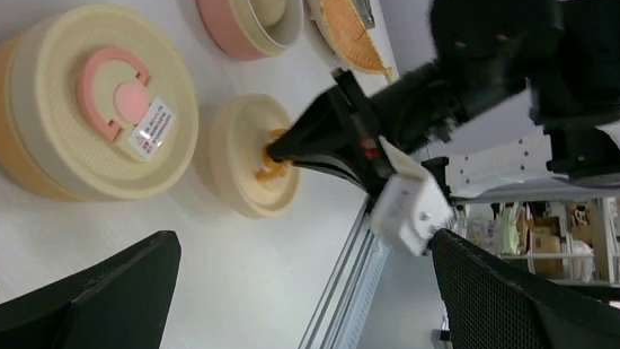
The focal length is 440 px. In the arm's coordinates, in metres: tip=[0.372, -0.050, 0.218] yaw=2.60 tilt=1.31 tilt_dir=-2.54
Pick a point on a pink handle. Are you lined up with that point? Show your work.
Pink handle: at (111, 128)
Going straight down, the gripper lands at: (14, 255)
Offset right in the image ≈ 0.013 m
Offset up in the image ≈ 0.071 m
Image right, in the arm's axes = (cos(yaw), sin(yaw)) = (cos(2.60), sin(2.60)) = (-0.857, 0.516)
Image up, in the arm's axes = (-sin(yaw), cos(yaw)) = (-0.516, -0.857)
Move = offset right × image right + offset up × image up = 0.013 × (-0.857, 0.516) + 0.071 × (-0.516, -0.857) = (-0.048, -0.054) m
New position = tip + move = (0.372, -0.050) + (-0.048, -0.054) = (0.324, -0.104) m
Distance to move = √((-0.048)² + (-0.054)²) = 0.072 m
Lined up (within 0.02 m)? 0.072 ≥ 0.02, so no
